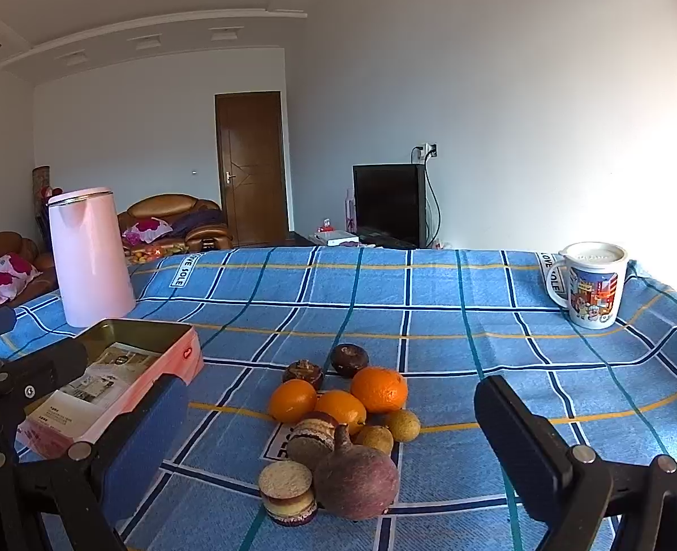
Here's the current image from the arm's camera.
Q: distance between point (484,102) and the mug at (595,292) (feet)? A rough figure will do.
4
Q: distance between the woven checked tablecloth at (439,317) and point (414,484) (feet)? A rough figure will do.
1
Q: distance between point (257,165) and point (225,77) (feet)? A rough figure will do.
4
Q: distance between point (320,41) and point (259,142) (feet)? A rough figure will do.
6
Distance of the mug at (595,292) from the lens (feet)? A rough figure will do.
1
